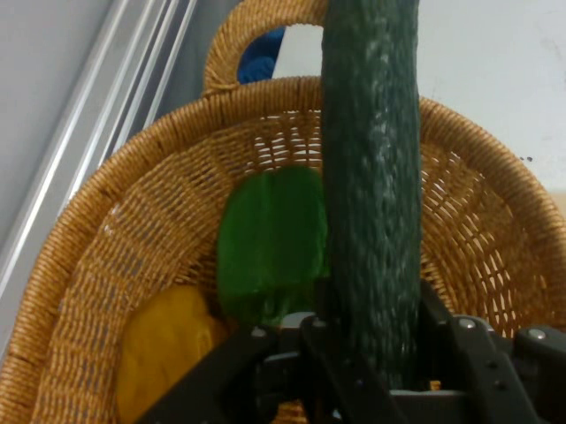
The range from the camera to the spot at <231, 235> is 26.7 cm.
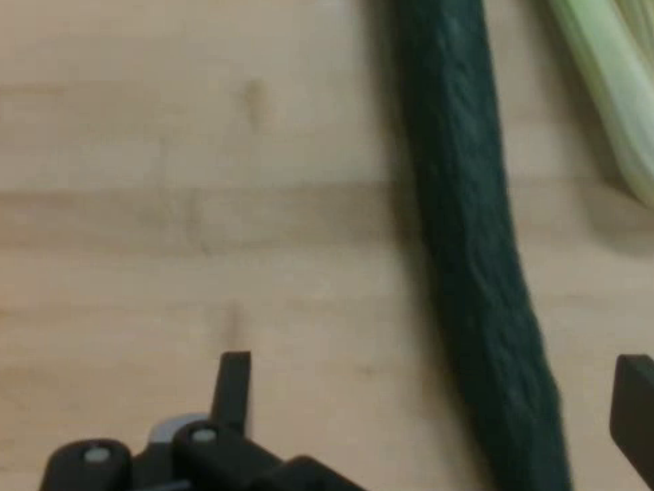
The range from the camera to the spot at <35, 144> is 34.0 cm.
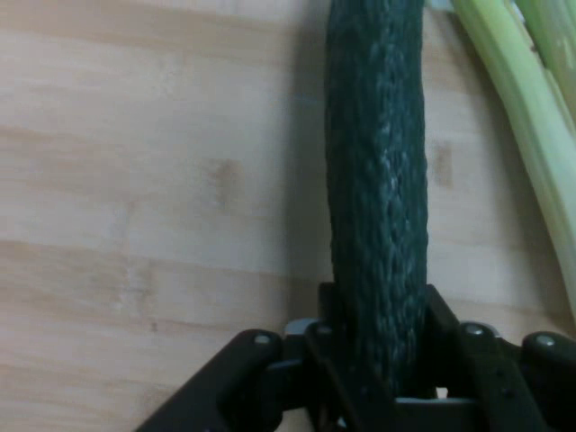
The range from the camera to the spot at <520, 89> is 23.8 cm.
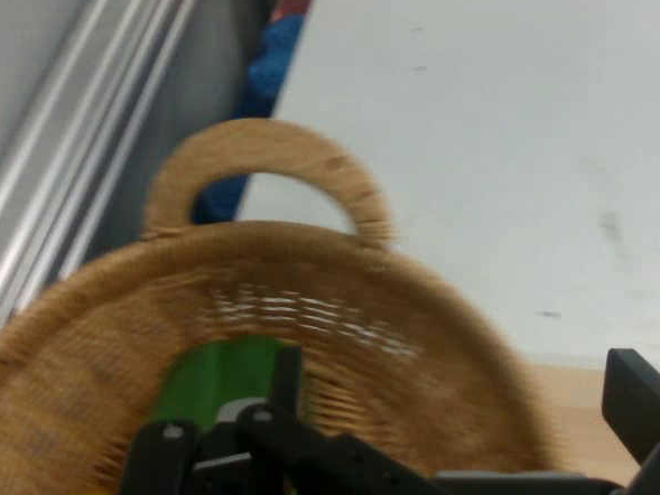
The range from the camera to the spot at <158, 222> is 29.0 cm.
